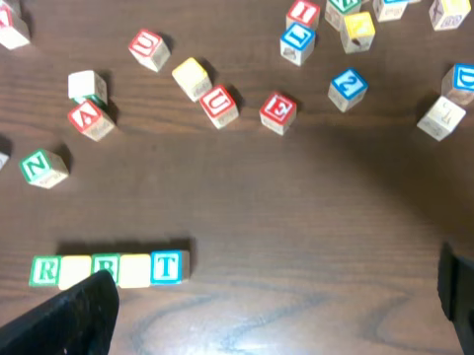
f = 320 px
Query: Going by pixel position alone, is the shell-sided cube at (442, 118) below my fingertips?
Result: no
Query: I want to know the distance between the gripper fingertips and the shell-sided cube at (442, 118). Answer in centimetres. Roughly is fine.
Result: about 31 centimetres
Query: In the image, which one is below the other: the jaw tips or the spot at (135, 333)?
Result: the spot at (135, 333)
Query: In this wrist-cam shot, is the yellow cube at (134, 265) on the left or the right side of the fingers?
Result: left
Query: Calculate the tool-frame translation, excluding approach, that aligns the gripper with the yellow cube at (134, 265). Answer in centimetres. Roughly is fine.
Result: left by 13 centimetres / down by 14 centimetres
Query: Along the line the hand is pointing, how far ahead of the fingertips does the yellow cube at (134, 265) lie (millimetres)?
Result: about 172 millimetres
